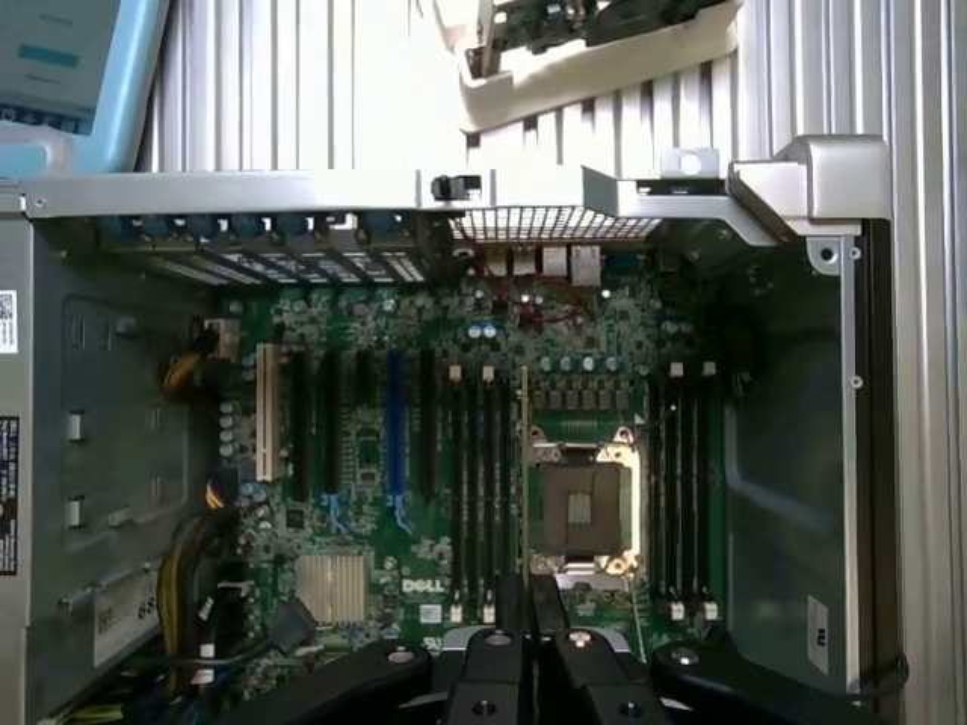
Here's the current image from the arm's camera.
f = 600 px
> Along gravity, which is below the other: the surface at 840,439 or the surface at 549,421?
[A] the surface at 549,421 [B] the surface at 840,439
A
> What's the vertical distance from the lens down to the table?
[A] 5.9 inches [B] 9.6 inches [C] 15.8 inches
C
